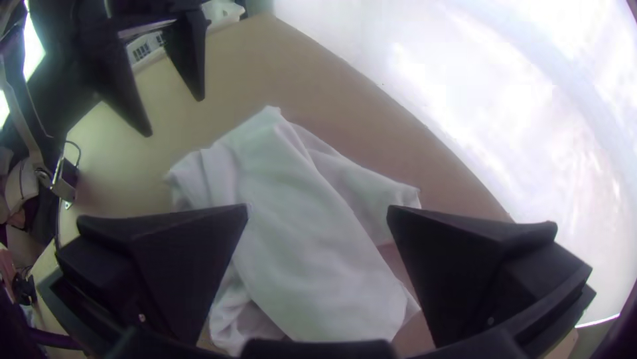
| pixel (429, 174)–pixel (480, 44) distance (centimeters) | 32.9 |
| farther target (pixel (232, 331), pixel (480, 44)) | pixel (480, 44) |
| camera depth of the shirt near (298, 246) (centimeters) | 20.1 |
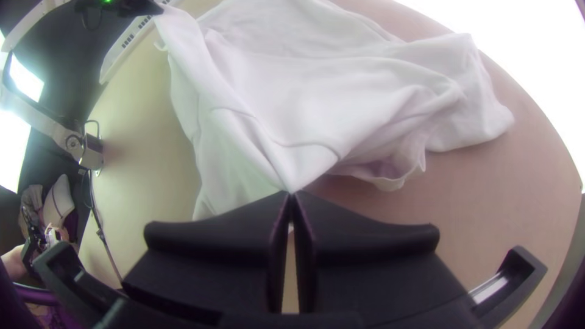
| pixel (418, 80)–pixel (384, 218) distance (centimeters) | 14.9 |
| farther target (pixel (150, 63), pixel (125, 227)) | pixel (150, 63) |
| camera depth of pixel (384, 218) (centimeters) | 19.3 |
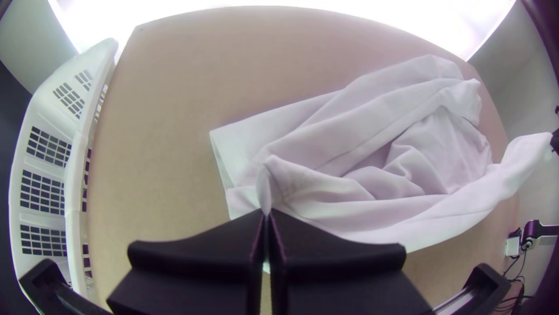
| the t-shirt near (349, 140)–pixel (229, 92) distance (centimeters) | 16.0 |
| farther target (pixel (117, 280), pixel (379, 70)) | pixel (379, 70) |
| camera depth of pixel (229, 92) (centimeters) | 24.6 |
